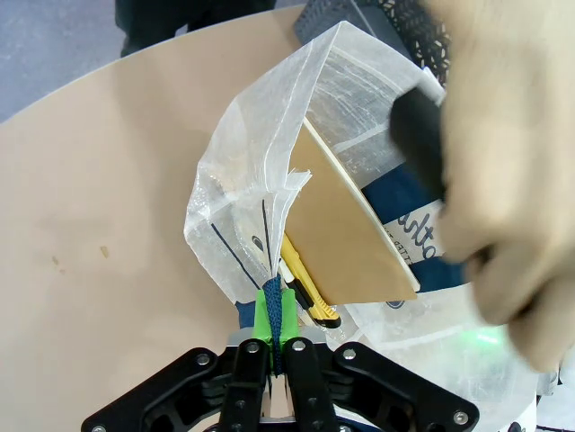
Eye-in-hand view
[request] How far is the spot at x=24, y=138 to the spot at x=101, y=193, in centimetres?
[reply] The distance of the spot at x=24, y=138 from the spot at x=101, y=193 is about 11.8cm.
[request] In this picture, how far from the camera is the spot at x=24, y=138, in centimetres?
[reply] The camera's distance to the spot at x=24, y=138 comes out to 26.7cm.
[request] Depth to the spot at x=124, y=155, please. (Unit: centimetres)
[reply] As far as I can tell, the spot at x=124, y=155 is 31.7cm from the camera.
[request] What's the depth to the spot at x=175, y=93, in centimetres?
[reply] Along the camera's viewing axis, the spot at x=175, y=93 is 34.2cm out.
